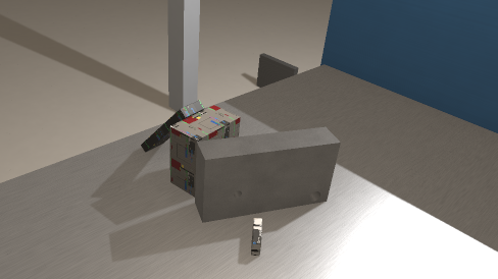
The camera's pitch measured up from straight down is 58°.
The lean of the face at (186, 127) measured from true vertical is 89°.
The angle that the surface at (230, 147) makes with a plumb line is 90°.
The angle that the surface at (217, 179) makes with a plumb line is 0°.
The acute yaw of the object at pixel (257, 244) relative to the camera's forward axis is 1°.
